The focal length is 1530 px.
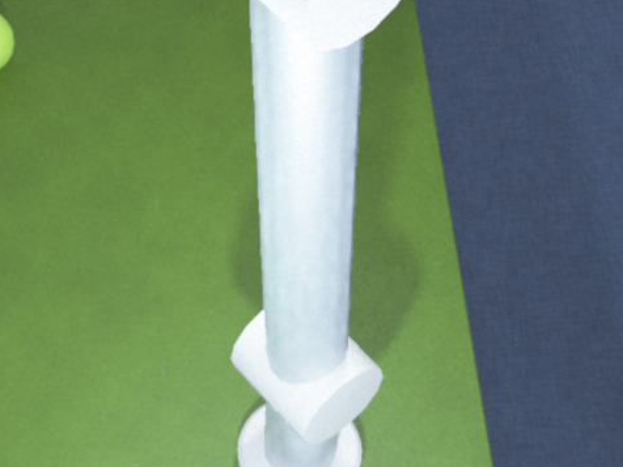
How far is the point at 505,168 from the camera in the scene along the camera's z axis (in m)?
2.691

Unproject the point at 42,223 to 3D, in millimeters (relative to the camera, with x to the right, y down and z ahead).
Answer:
(-258, -10, 1469)

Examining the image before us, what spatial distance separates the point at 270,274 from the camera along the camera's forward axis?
103.9cm

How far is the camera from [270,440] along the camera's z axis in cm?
126.1

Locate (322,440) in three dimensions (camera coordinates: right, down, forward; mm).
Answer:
(9, 161, 1195)

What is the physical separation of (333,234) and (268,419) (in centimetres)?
30.0

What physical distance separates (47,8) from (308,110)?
828mm

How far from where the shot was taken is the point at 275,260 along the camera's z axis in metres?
1.015

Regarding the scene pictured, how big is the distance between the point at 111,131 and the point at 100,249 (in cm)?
14.2

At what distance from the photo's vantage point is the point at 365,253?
1466 mm

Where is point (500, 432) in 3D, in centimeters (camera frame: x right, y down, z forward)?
(29.6, 31.1, 239.7)

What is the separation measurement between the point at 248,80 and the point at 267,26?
769mm

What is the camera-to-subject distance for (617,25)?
2893 millimetres

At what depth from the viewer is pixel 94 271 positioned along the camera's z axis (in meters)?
1.441

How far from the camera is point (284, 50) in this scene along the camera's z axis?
822mm

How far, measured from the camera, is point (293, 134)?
2.895 ft
